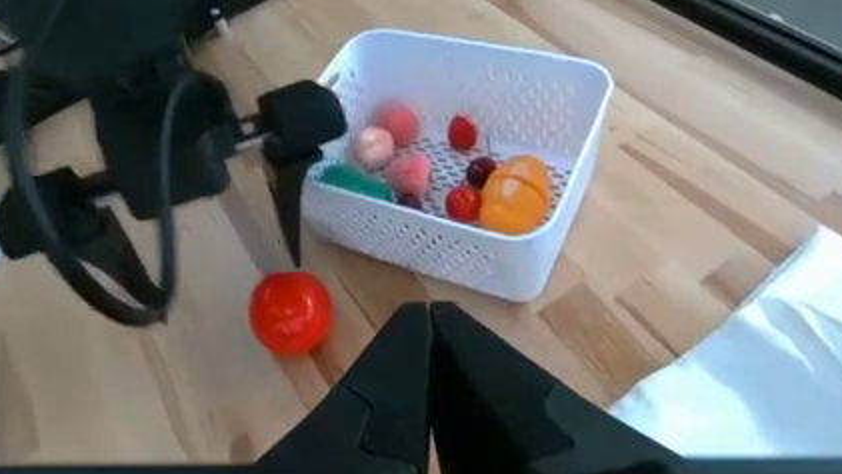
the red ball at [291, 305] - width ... 5 cm
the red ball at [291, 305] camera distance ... 41 cm
